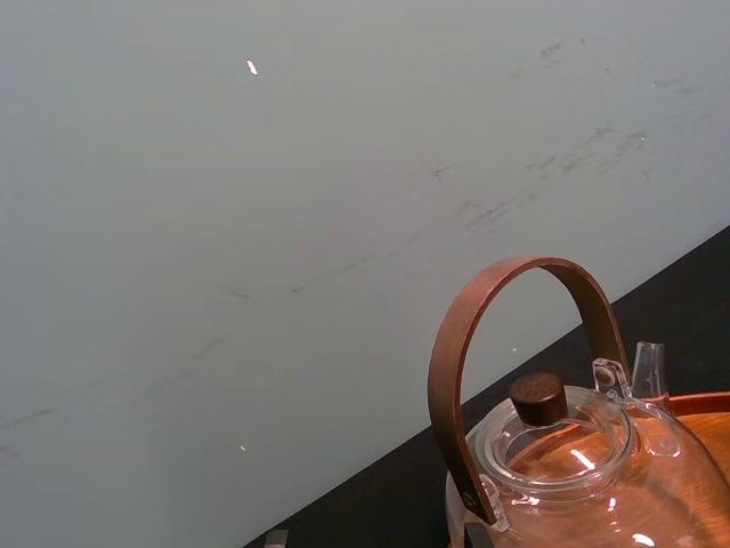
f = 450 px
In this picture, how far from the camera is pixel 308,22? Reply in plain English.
36.6 cm from the camera.
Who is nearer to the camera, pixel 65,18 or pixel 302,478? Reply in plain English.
It looks like pixel 65,18 is nearer.
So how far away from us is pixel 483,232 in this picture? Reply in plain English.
44.2 cm.
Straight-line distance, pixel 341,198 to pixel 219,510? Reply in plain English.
Looks like 30.8 cm.
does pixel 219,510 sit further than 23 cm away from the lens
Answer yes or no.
yes
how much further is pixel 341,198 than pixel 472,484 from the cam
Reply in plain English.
It's 20.1 cm deeper.
